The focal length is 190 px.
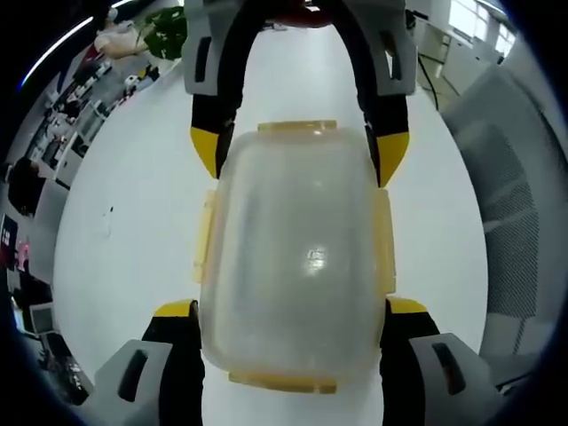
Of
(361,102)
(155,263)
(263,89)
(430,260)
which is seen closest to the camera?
(361,102)

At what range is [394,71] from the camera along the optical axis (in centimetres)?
6.5

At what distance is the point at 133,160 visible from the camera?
271 millimetres

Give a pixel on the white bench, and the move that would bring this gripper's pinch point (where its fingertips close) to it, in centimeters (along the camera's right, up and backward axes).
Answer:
[133,213], offset (-23.8, 5.0, -9.5)

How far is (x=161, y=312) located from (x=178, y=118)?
35.4 centimetres

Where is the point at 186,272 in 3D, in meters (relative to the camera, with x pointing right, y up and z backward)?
(-0.110, -0.064, -0.175)

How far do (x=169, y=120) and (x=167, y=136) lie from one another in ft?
0.195

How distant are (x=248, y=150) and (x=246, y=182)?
3.7 cm

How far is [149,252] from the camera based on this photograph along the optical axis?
0.626ft

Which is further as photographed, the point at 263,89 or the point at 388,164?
the point at 263,89

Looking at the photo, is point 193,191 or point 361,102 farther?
point 193,191

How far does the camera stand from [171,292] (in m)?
0.169

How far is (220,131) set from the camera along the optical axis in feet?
0.348

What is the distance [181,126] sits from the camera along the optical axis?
10.80 inches

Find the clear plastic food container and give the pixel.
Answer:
[297, 258]

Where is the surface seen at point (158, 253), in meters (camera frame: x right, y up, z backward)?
(-0.161, -0.049, -0.189)

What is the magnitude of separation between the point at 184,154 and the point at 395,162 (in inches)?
10.63

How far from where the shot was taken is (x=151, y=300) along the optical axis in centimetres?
16.7

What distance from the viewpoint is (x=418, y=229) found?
6.30 inches
